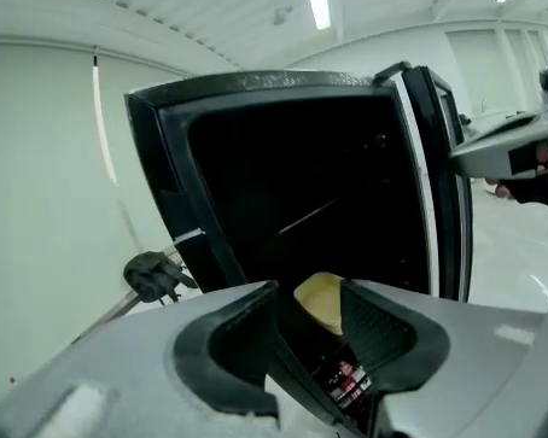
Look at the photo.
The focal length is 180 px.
camera range to the yellowish container - 17.3 in
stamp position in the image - not in the image
